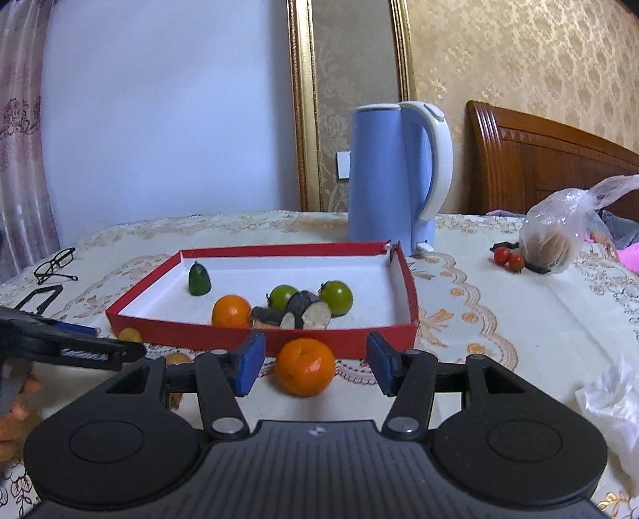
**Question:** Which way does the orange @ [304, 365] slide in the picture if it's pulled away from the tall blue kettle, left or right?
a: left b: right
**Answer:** a

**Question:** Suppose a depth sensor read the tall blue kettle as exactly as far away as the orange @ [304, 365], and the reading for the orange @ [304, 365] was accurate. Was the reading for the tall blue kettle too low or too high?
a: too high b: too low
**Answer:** b

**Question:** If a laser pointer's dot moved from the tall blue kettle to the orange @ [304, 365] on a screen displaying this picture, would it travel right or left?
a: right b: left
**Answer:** b

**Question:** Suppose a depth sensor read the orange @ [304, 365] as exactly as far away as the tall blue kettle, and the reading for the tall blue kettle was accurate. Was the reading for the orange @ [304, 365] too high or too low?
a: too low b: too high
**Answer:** b

